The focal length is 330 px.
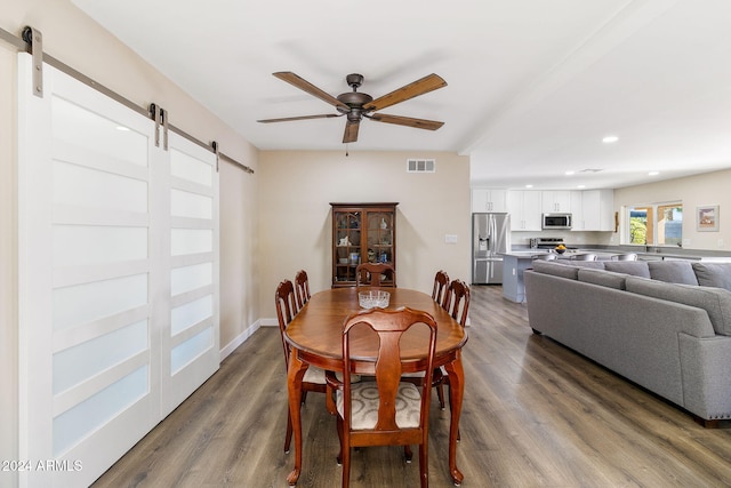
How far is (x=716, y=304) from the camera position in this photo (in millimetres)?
2168

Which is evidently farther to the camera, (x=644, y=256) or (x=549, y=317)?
(x=644, y=256)

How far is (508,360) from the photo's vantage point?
3322 mm

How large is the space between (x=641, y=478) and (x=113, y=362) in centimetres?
294

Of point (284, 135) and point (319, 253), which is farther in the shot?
point (319, 253)

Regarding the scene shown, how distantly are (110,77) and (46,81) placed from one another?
0.50 meters

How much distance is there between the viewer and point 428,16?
1759mm

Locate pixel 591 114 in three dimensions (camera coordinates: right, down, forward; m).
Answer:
(2.13, -1.22, 3.07)

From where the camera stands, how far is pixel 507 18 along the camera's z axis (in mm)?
1775

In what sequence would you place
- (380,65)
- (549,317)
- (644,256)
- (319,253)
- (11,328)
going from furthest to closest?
(644,256), (319,253), (549,317), (380,65), (11,328)

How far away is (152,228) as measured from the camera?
2.16 metres

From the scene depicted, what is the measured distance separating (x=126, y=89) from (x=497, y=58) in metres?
2.40

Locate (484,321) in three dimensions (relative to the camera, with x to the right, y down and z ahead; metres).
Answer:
(1.73, 1.13, 4.73)

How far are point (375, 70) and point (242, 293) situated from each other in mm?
2900

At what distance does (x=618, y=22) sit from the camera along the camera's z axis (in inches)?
68.7

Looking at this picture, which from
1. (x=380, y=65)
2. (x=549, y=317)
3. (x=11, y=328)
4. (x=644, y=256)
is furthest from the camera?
(x=644, y=256)

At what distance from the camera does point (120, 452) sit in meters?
1.88

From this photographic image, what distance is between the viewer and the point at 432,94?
2703 mm

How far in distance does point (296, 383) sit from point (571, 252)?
314 inches

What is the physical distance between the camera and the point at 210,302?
3.00 metres

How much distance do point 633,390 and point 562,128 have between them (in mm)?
2566

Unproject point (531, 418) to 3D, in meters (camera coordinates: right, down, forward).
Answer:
(1.16, 1.22, 2.28)

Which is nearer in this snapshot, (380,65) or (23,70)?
(23,70)
